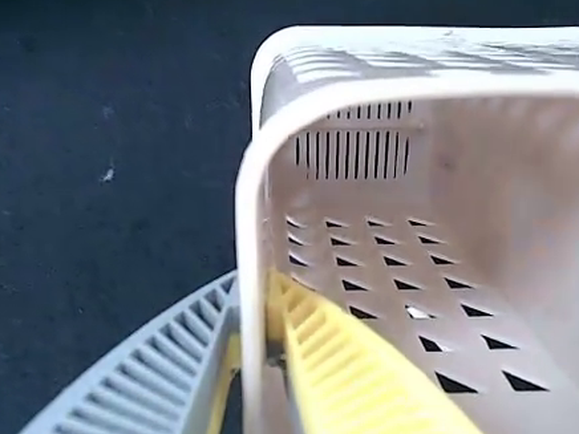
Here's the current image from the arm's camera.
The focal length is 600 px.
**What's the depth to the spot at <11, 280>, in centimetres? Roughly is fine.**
24 cm

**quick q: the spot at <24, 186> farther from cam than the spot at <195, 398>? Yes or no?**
Yes

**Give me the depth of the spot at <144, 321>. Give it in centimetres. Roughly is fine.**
24 cm

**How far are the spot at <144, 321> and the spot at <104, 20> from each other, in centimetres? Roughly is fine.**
12 cm

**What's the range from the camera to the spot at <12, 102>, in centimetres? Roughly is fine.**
24 cm

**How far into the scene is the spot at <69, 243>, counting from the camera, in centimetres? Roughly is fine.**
24 cm

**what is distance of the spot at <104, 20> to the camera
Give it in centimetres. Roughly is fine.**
25 cm

